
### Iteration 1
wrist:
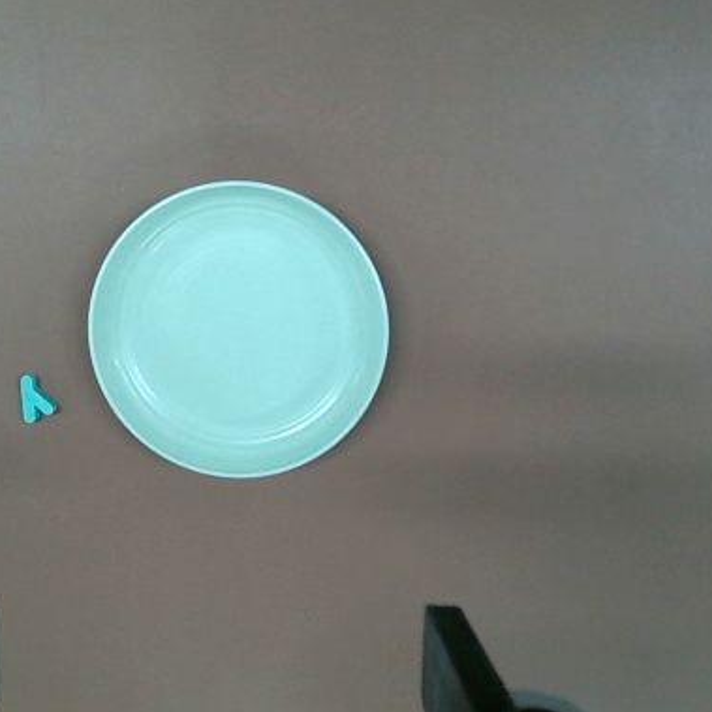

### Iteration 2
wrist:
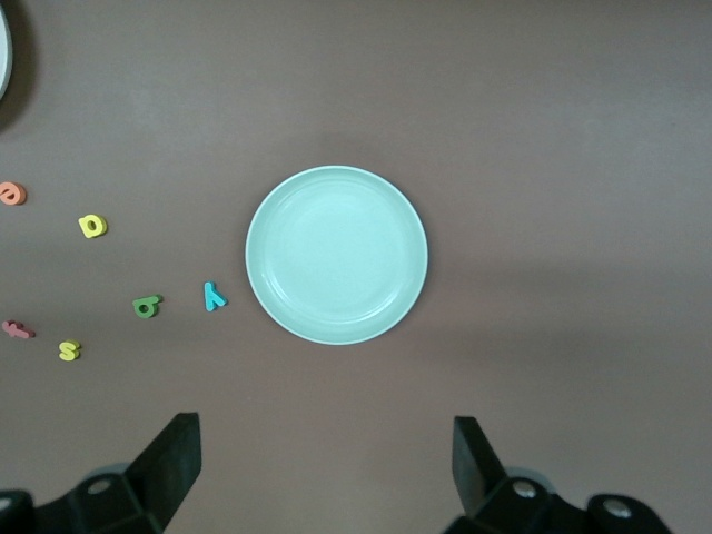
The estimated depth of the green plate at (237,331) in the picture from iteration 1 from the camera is 19.7 inches.
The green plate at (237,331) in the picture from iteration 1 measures 7.8 inches across.
